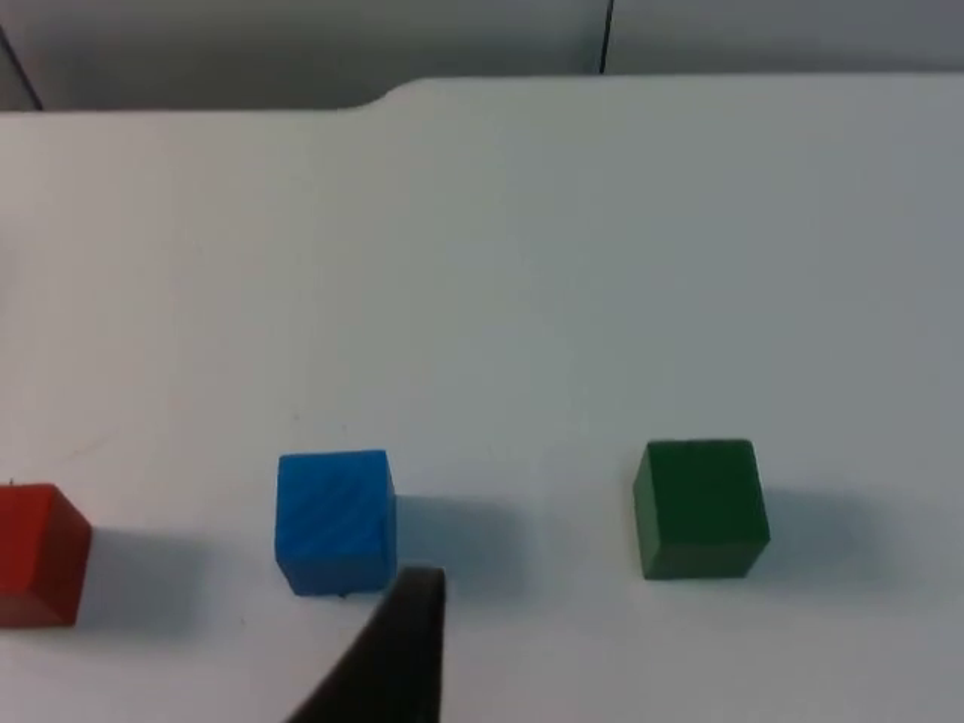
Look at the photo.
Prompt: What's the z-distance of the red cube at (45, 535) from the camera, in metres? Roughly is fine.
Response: 0.41 metres

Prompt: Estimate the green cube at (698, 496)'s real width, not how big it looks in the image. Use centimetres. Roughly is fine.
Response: 6 centimetres

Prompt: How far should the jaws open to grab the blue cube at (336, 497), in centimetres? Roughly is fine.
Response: 5 centimetres

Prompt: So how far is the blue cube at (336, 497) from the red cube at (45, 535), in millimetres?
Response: 127 millimetres

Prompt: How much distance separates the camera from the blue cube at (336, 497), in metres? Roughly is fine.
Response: 0.41 metres

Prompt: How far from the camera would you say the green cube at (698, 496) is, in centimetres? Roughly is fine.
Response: 41 centimetres

